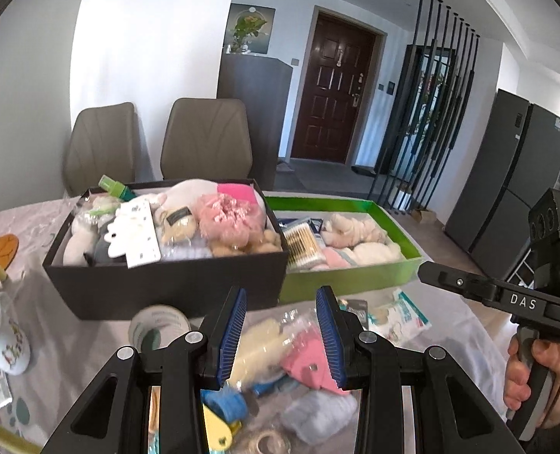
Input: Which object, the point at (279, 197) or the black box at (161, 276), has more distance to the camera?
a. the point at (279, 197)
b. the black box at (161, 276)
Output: a.
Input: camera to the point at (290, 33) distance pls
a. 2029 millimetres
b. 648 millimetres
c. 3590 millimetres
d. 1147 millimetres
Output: a.
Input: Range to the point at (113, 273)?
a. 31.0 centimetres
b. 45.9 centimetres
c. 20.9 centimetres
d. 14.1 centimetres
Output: c.
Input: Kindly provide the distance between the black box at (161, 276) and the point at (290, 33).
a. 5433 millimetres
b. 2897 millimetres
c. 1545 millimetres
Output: b.
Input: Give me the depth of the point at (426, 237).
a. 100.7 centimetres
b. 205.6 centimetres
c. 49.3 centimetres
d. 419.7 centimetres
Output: b.
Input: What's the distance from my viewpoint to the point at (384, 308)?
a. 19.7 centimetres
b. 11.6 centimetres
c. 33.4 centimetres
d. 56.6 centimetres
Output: c.
